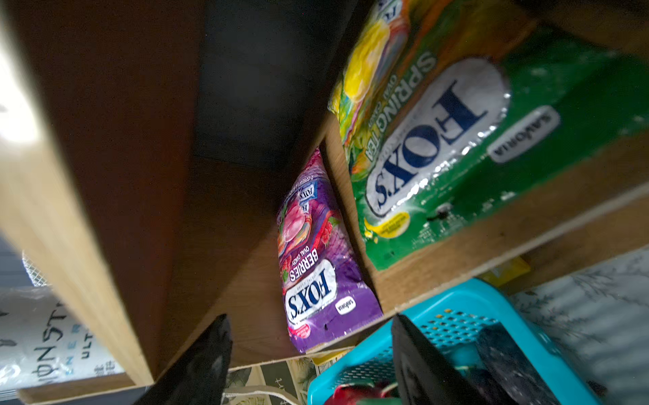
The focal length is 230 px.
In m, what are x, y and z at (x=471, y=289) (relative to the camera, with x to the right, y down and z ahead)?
(0.109, 0.061, 0.178)

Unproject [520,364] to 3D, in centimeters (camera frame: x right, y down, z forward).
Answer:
(16.2, 12.6, 20.1)

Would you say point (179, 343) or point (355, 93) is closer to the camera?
point (355, 93)

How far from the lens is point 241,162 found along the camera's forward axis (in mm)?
359

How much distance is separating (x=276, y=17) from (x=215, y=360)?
0.298 m

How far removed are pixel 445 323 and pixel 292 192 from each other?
20.2cm

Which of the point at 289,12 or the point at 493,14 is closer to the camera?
the point at 493,14

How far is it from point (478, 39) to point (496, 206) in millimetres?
65

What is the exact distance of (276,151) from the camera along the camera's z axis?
1.196 feet

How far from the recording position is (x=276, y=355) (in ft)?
0.779

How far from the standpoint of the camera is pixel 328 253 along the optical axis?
202 millimetres

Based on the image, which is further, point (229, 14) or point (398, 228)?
point (229, 14)

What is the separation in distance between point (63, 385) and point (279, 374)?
0.422 m

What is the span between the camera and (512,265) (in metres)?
0.215

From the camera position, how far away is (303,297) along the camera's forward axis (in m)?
0.228

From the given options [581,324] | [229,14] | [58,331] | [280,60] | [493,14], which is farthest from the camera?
[280,60]

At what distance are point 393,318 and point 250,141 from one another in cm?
31.1

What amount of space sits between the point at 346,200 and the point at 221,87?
0.691 feet

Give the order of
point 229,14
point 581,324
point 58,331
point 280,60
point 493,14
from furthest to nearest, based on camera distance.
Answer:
point 280,60
point 229,14
point 581,324
point 58,331
point 493,14

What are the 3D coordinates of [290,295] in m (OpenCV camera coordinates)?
(-0.036, 0.092, 0.241)

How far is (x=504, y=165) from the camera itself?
3.78 inches

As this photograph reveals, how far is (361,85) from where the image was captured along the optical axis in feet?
0.527

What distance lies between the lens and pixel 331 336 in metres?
0.210
